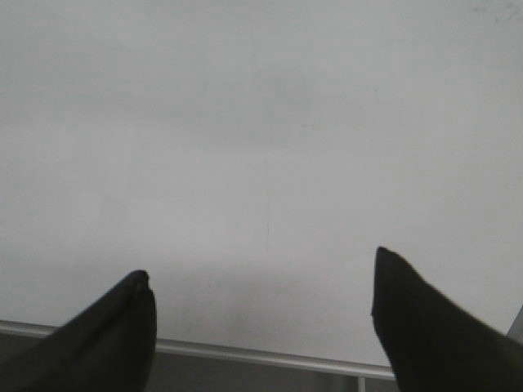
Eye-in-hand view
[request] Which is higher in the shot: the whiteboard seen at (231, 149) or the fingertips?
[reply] The whiteboard seen at (231, 149) is higher in the shot.
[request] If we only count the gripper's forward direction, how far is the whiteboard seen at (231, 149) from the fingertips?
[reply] The whiteboard seen at (231, 149) is 195 millimetres ahead.
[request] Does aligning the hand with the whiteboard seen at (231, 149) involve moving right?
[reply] No.
